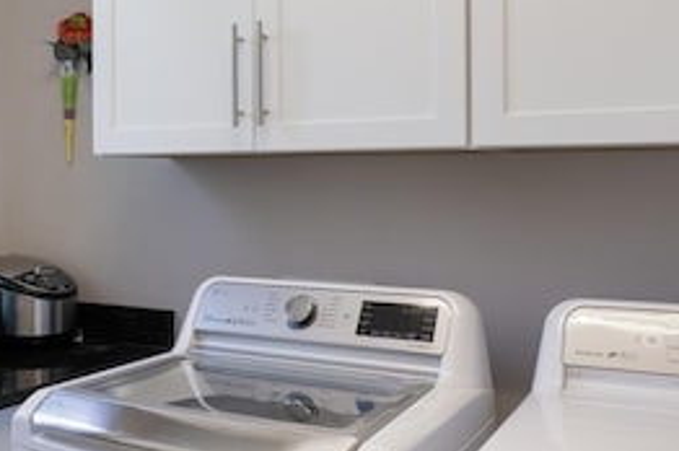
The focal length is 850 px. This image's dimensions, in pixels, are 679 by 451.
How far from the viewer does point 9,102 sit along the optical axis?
254 centimetres

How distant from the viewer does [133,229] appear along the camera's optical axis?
237cm

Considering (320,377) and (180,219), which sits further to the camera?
(180,219)

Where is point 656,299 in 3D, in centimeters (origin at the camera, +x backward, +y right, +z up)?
(-184, 61, -14)

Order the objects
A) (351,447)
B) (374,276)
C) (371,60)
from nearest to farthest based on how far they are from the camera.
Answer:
1. (351,447)
2. (371,60)
3. (374,276)

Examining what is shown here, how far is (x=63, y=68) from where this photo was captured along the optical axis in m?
2.40

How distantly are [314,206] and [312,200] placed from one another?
0.01 metres

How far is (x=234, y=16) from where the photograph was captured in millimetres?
1781

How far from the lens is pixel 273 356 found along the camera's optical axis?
181 cm

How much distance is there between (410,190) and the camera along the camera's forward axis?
6.69 feet

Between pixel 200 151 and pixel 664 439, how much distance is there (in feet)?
3.34

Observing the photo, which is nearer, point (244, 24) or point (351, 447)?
point (351, 447)

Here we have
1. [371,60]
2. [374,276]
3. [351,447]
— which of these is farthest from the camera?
[374,276]

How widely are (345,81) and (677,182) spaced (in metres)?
0.68

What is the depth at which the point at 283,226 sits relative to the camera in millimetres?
2180

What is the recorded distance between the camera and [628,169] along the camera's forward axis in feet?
6.07

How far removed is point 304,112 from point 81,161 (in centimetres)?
98

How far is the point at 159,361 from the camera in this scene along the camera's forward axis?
1771mm

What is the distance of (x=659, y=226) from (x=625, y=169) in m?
0.13

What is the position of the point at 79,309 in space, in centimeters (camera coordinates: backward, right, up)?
(-241, -76, -25)

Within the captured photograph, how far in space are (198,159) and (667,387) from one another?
124cm

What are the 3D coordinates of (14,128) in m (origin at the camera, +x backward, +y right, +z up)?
(-2.54, -1.03, 0.30)
